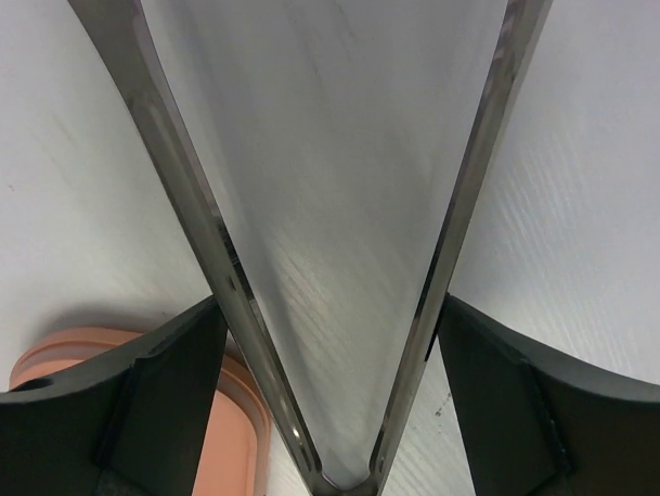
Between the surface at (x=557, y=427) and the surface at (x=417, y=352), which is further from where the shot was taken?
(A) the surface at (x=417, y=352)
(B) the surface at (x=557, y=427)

(A) the surface at (x=417, y=352)

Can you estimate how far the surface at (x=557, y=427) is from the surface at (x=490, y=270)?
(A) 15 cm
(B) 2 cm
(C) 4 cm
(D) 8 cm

(D) 8 cm

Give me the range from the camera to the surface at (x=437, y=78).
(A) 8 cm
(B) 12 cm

(B) 12 cm

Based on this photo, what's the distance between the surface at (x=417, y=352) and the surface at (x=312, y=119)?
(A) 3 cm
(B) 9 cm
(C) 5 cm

(B) 9 cm

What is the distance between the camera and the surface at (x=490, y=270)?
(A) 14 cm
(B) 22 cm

(A) 14 cm

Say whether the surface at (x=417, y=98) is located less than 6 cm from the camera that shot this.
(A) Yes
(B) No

(B) No

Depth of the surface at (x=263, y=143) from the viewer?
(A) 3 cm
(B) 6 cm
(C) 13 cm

(C) 13 cm

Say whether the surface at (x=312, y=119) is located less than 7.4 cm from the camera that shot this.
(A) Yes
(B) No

(B) No

